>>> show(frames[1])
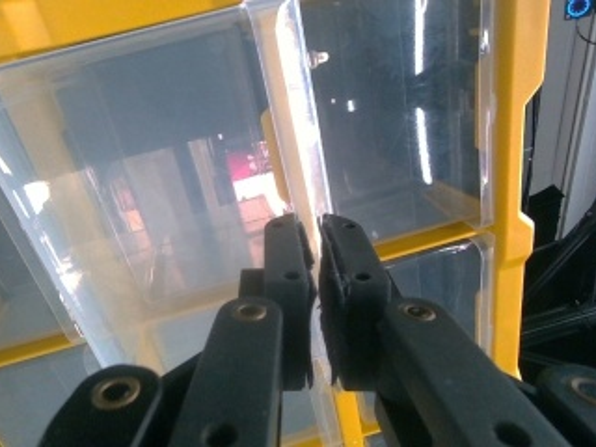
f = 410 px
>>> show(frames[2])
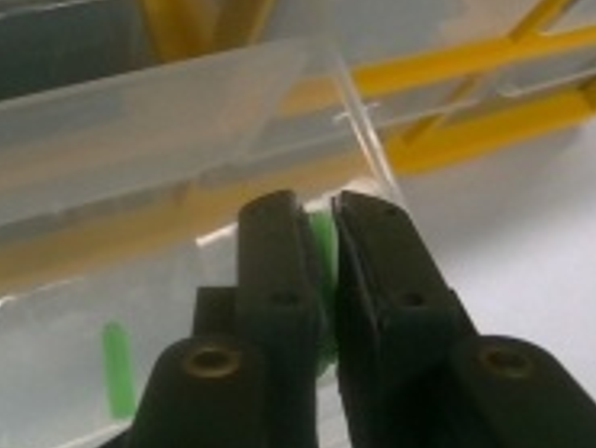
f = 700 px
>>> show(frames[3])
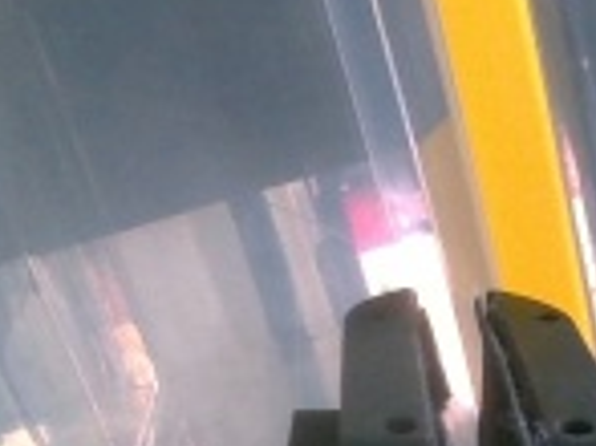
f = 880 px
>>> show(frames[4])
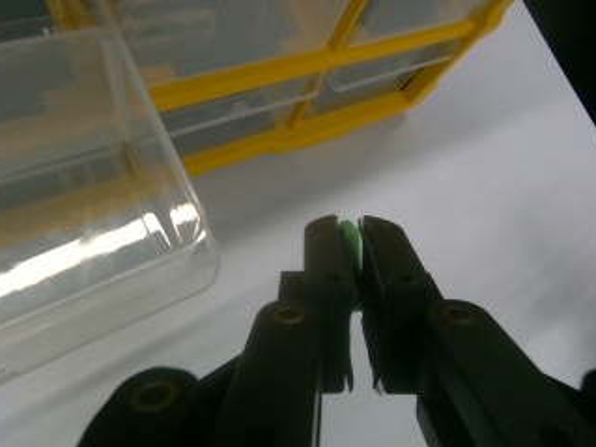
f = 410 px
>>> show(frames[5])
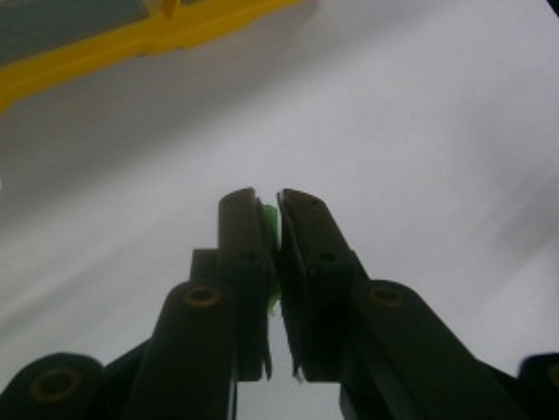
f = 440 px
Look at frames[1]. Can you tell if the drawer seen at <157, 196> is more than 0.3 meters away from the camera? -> nope
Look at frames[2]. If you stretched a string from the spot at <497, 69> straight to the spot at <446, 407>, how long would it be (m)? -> about 0.227 meters
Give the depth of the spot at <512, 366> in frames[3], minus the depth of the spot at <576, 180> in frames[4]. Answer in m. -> -0.356 meters
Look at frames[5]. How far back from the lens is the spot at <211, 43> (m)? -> about 0.285 meters
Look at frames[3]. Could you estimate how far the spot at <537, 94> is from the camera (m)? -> about 0.107 meters
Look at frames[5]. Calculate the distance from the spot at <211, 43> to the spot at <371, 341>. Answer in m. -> about 0.261 meters
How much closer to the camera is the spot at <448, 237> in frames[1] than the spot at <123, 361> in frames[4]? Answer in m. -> 0.062 meters
